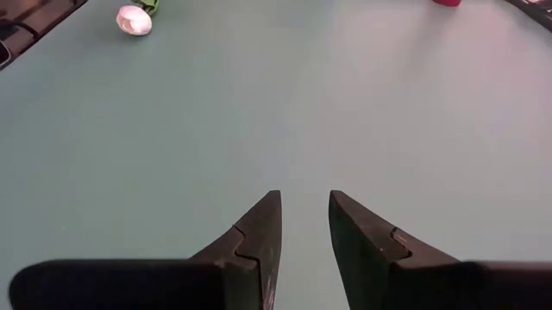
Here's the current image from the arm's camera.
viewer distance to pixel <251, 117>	27.1cm
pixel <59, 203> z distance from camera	19.5cm
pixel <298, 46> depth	37.2cm
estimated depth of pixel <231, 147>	24.3cm
